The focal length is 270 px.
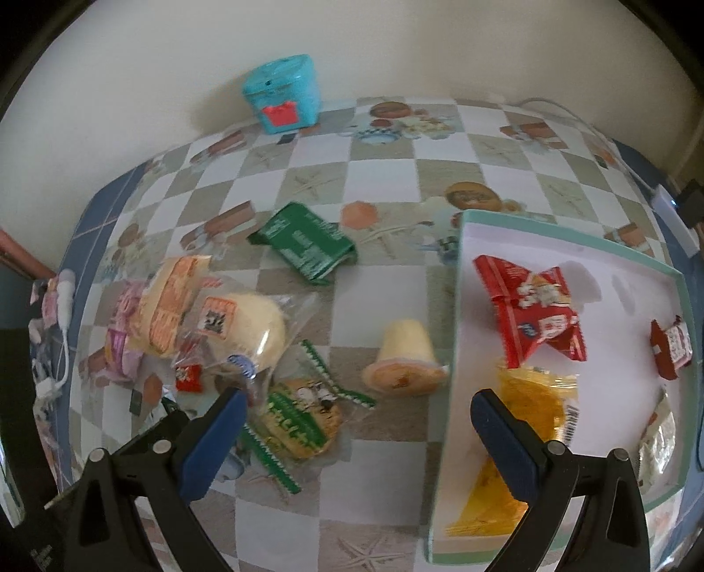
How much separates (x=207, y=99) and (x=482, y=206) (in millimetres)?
413

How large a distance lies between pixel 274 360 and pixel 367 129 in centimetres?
26.7

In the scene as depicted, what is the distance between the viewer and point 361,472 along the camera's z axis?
0.495ft

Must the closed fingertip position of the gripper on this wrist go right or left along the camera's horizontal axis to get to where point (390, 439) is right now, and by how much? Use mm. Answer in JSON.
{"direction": "right", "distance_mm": 20}

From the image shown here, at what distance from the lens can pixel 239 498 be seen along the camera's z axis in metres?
0.150

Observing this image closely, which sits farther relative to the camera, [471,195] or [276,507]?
[471,195]

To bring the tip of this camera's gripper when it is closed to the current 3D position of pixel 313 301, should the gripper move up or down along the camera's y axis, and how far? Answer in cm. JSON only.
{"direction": "up", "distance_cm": 4.3}

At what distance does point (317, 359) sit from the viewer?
173 millimetres

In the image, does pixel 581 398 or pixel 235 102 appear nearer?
pixel 581 398

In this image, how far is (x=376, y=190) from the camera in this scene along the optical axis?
0.225m

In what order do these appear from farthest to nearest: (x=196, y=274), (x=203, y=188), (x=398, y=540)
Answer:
(x=203, y=188) > (x=196, y=274) > (x=398, y=540)

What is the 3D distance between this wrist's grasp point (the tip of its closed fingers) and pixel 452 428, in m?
0.073

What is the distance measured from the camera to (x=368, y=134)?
10.18 inches

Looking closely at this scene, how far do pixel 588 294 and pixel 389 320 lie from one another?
17.2 cm

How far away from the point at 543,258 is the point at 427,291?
10.5 centimetres

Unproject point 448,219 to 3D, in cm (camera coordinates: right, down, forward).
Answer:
(7.5, -7.4, 20.6)

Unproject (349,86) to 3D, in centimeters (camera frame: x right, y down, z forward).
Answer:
(-1.0, -30.5, 27.8)

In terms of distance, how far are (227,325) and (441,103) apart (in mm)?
359

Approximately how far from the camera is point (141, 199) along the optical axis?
296 millimetres

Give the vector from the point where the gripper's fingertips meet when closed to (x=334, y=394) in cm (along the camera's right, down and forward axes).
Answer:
(-1.5, 1.4, 2.9)

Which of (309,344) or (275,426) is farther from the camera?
(309,344)

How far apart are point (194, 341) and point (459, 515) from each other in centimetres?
21.3

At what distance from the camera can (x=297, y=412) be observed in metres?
0.151

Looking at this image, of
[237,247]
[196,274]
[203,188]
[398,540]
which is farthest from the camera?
[203,188]

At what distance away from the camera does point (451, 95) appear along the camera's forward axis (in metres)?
0.273

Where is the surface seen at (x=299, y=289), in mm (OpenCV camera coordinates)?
(-43, -16, 201)

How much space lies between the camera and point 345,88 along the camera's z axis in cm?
28.0
